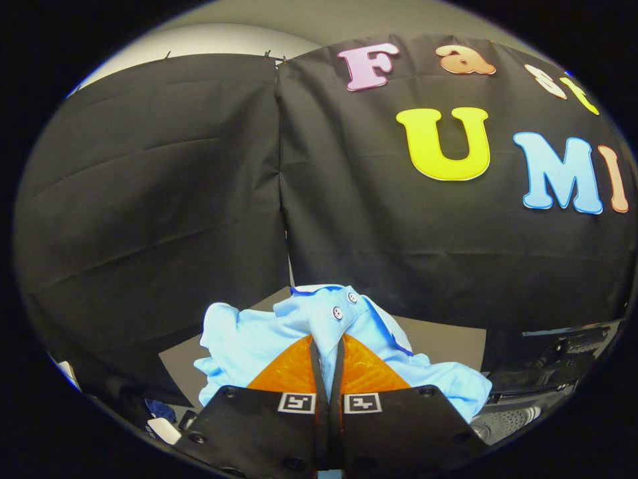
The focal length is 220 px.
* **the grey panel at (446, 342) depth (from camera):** 221 mm.
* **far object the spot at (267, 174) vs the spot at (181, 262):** The spot at (267, 174).
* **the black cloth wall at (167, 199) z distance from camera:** 567 mm.
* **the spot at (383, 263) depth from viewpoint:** 788 mm.
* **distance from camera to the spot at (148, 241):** 538 mm.
